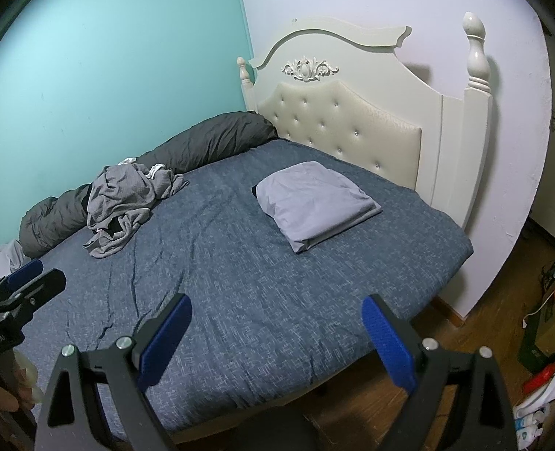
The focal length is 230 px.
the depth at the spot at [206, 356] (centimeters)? 35 cm
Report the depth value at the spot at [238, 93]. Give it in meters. 1.37 m
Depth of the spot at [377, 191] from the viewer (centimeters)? 63 cm
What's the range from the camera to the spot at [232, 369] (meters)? 0.32 m
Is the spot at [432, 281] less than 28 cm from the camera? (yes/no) no
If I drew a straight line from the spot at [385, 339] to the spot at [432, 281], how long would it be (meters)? 0.41 m
